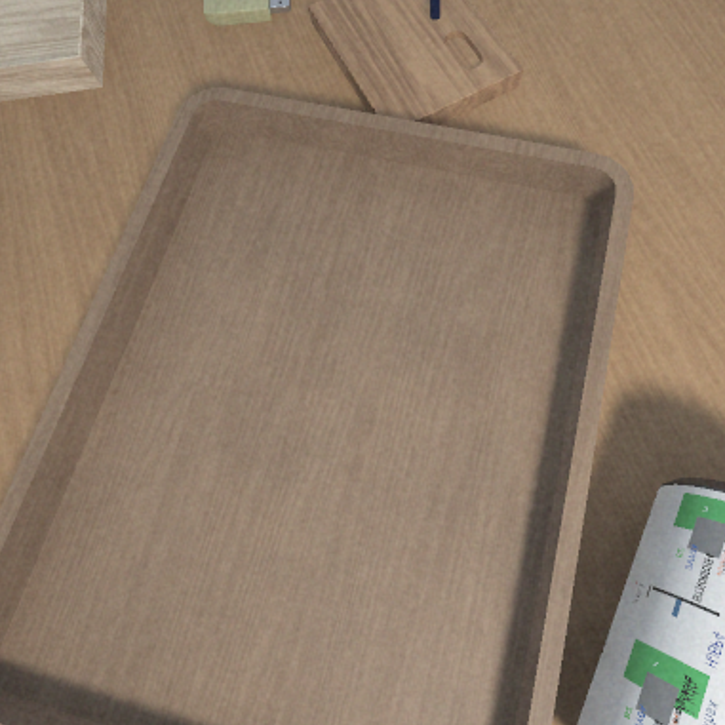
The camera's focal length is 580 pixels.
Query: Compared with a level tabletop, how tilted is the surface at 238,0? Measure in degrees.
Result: About 1°.
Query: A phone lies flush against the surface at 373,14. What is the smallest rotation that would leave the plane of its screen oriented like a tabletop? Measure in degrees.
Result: About 0°.
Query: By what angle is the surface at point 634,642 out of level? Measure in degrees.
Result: About 69°.
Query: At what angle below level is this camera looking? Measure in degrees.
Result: About 72°.
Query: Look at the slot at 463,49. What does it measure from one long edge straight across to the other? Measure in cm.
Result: About 1.4 centimetres.
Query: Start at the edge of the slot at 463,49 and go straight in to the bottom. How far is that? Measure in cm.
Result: About 0.5 centimetres.
